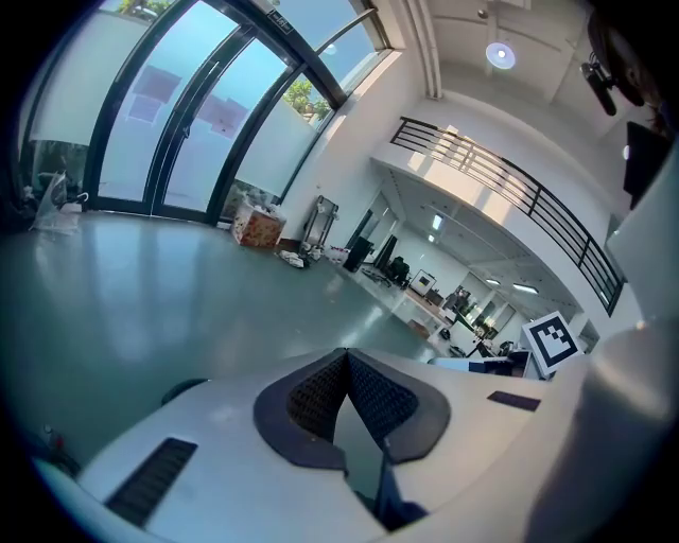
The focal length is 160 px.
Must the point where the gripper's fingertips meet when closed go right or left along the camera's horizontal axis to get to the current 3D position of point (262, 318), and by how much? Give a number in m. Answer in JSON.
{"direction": "left", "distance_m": 0.630}

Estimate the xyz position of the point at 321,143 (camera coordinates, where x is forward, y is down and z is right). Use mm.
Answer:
(2066, -1937, -336)

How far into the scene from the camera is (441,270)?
6.258 metres

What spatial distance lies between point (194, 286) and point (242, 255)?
82.6 cm

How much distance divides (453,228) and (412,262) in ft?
9.727

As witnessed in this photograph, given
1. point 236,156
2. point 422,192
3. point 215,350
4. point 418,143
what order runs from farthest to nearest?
1. point 422,192
2. point 418,143
3. point 236,156
4. point 215,350

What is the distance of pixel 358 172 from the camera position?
115.66 inches

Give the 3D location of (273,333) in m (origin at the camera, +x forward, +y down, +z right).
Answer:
(1.068, 0.459, -0.514)

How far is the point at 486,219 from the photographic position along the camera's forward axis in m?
2.080

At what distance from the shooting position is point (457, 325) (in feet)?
14.431

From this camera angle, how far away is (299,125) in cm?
178.3

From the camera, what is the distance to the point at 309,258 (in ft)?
9.570

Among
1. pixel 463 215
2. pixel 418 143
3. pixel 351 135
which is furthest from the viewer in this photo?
pixel 463 215

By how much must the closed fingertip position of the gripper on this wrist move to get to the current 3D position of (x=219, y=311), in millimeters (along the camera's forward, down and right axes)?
(820, 229, -871)

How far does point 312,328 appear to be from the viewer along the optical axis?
53.33 inches

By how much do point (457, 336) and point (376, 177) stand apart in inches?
200.35

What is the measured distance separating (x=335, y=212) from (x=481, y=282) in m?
6.824

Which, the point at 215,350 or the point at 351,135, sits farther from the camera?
the point at 351,135

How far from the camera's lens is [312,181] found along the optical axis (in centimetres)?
234.8

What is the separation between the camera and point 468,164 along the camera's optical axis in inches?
86.24

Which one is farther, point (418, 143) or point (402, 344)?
point (418, 143)

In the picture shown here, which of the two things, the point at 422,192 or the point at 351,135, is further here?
the point at 422,192

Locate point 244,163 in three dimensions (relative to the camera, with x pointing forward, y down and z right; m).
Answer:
(1.640, -1.368, -1.272)

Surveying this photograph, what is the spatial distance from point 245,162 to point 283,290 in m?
1.709

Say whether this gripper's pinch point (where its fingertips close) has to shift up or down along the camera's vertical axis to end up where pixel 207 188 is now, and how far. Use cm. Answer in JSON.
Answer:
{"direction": "up", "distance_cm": 105.9}

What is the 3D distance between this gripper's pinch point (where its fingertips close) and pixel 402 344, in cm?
222.7

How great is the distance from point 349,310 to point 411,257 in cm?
584.1
